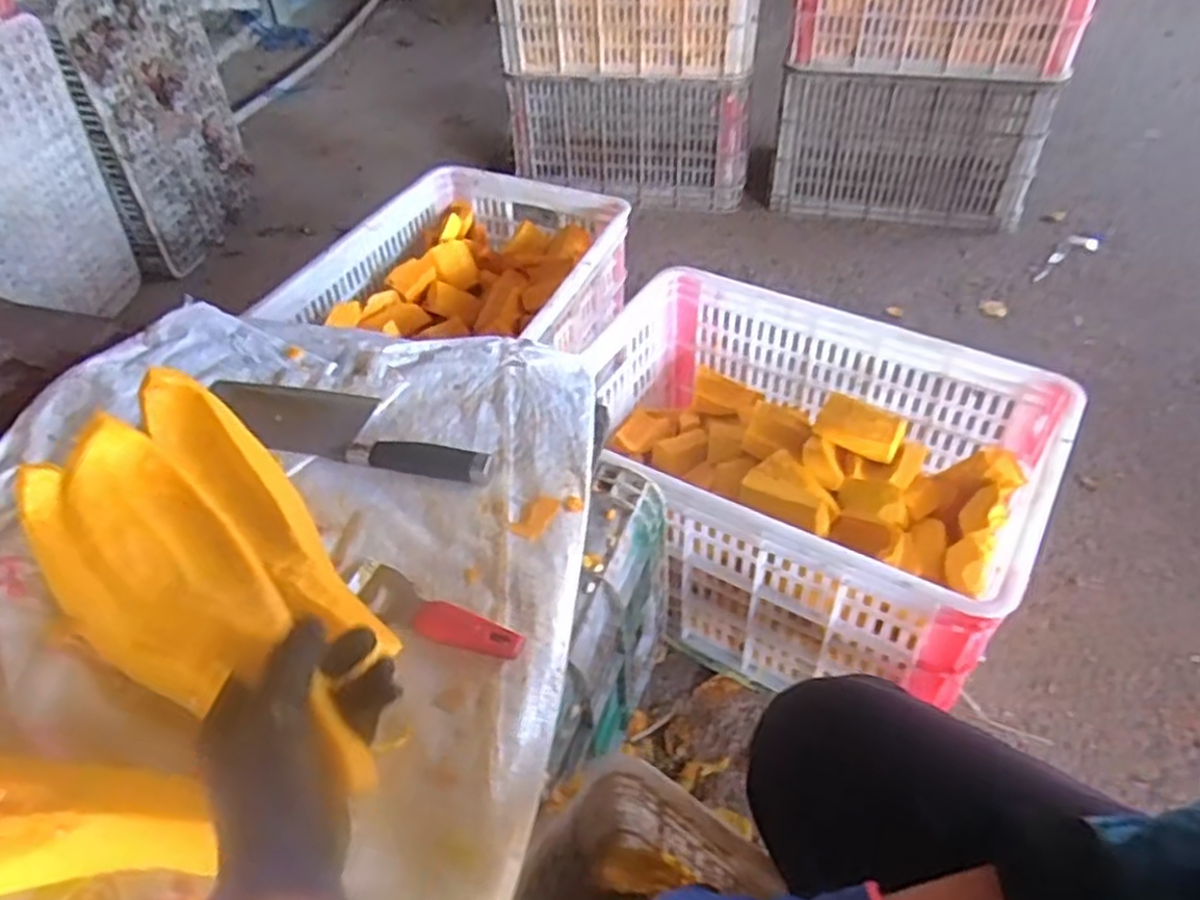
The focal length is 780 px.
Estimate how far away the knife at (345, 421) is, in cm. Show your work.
Edge pixels: (229, 407), (487, 454)
Actual size across the line of sight ≈ 25.0 cm
Apparent size = √((487 - 229)² + (454 - 407)²) = 262 px
Depth = focal length × actual size / apparent size = 780 × 25.0 / 262 = 74.4 cm
